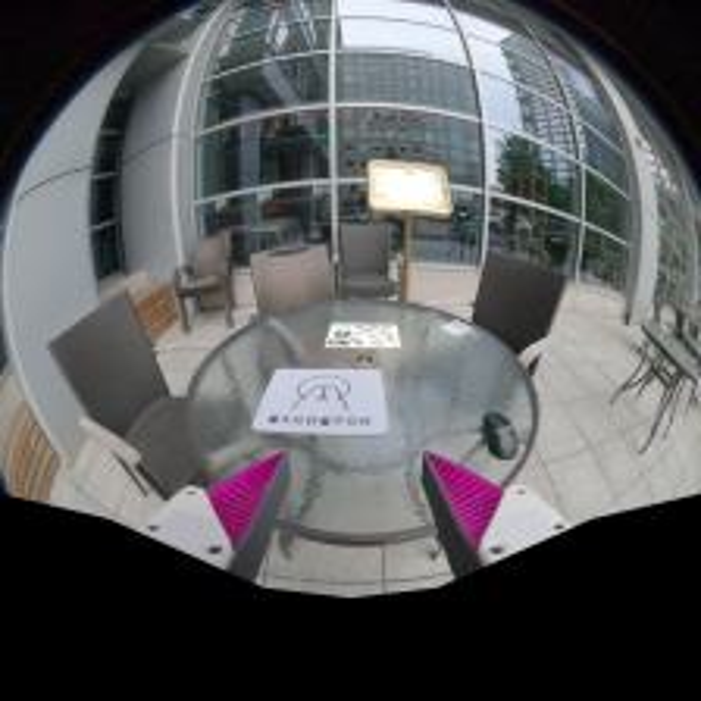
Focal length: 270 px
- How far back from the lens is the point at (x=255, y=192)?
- 2.73 m
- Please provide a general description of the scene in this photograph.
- The photograph shows a patio with a tiled floor, where several chairs surround a table holding a few items. A curved wall of large windows stands behind the seating area and reflects nearby buildings and trees. Two gripper fingers are visible in the foreground.
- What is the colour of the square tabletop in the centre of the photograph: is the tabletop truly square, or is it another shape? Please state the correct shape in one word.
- Round
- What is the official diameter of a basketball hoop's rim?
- 18 inches (about 46 cm)
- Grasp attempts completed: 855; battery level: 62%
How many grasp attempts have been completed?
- 855 grasp attempts
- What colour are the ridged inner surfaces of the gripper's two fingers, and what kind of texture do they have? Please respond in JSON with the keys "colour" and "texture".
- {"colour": "magenta", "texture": "ridged"}
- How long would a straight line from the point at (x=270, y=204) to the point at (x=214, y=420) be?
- 3.06 m
